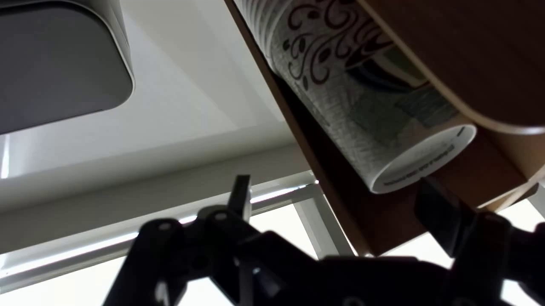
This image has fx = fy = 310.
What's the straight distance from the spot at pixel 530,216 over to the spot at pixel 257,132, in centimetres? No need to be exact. about 93 cm
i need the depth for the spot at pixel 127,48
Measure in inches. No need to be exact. about 13 in
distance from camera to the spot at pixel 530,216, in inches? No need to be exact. about 40 in
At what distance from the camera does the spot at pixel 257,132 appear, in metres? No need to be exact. about 0.87 m
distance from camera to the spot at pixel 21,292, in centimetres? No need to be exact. about 73 cm
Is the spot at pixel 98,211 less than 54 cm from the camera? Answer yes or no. no
